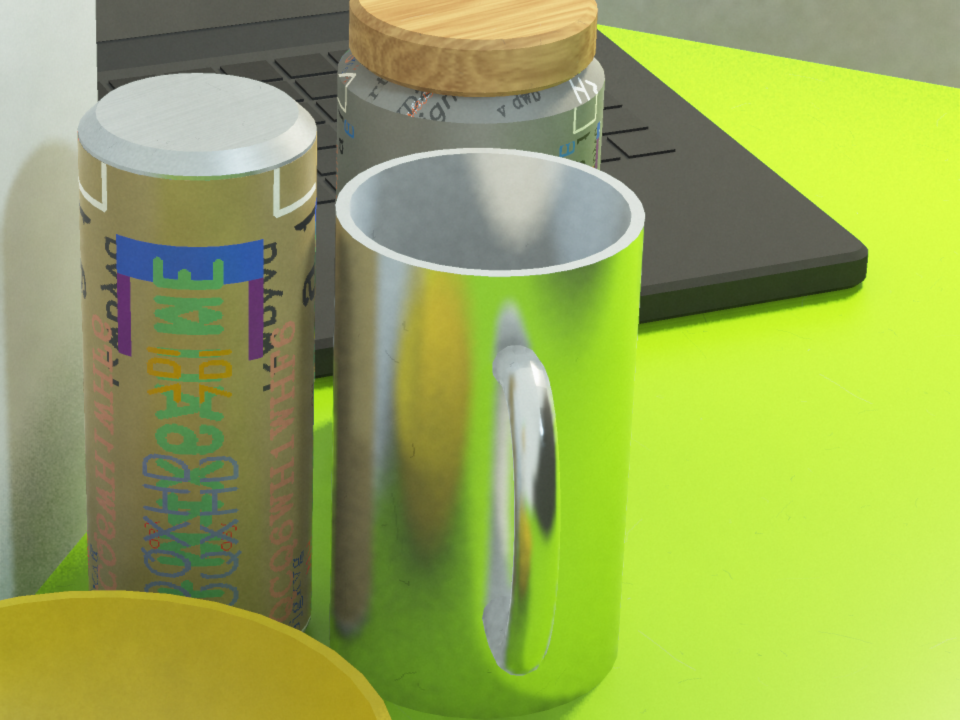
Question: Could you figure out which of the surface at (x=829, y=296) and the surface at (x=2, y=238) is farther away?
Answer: The surface at (x=829, y=296).

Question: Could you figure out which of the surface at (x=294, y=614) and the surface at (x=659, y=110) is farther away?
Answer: The surface at (x=659, y=110).

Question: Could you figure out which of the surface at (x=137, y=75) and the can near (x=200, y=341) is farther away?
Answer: The surface at (x=137, y=75).

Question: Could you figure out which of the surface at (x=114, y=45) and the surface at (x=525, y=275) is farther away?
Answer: The surface at (x=114, y=45).

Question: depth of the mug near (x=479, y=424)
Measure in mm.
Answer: 720 millimeters.

